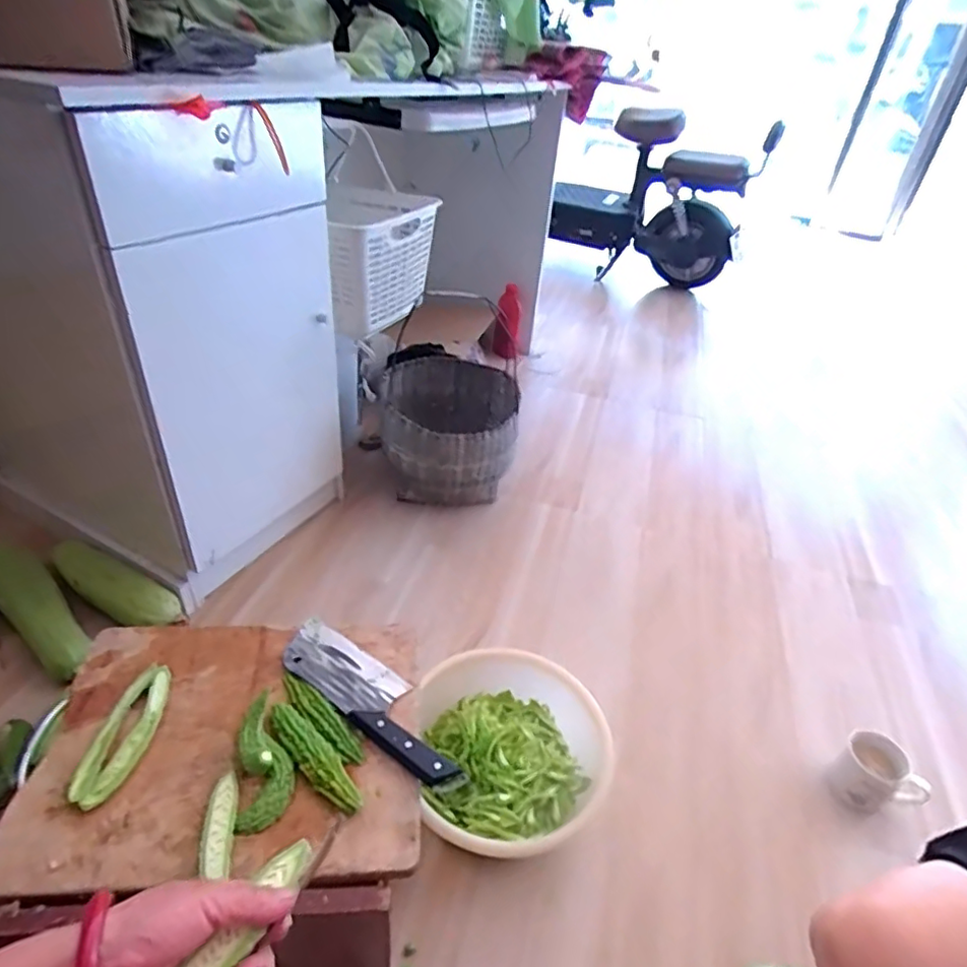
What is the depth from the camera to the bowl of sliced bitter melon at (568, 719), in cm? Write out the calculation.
Edge pixels: (513, 649), (513, 859)
Real size across the view ≈ 30.4 cm
Size in pixels = 859 − 649 = 210 px
Focal length ≈ 610 px
Distance from the camera = focal length × real size ÷ size in pixels = 610 × 30.4 ÷ 210 = 88.3 cm
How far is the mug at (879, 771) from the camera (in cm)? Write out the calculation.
Edge pixels: (828, 783), (929, 783)
Real size across the view ≈ 14.7 cm
Size in pixels = 929 − 828 = 101 px
Distance from the camera = focal length × real size ÷ size in pixels = 610 × 14.7 ÷ 101 = 88.8 cm
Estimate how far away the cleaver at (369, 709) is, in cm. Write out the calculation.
Edge pixels: (295, 633), (466, 777)
Real size across the view ≈ 26.2 cm
Size in pixels = √((466 − 295)² + (777 − 633)²) = 224 px
Distance from the camera = focal length × real size ÷ size in pixels = 610 × 26.2 ÷ 224 = 71.3 cm
